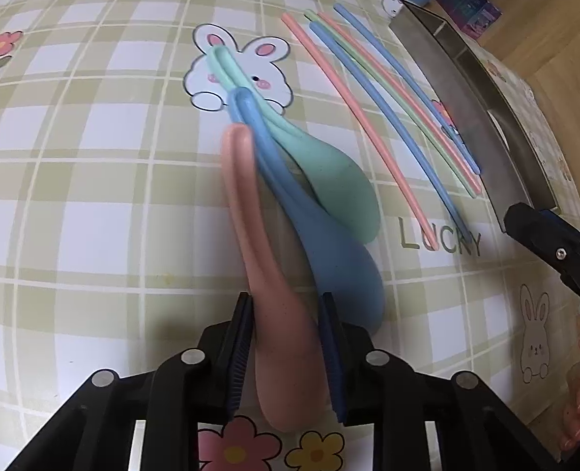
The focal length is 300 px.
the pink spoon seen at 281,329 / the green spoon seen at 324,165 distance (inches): 3.5
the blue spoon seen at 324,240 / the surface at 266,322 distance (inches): 1.9
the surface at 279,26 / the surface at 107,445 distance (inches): 10.9
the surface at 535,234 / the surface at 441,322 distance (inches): 3.3
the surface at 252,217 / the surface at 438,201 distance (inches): 5.6
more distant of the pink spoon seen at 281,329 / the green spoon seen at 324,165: green spoon
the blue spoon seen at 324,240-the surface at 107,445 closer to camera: surface at 107,445
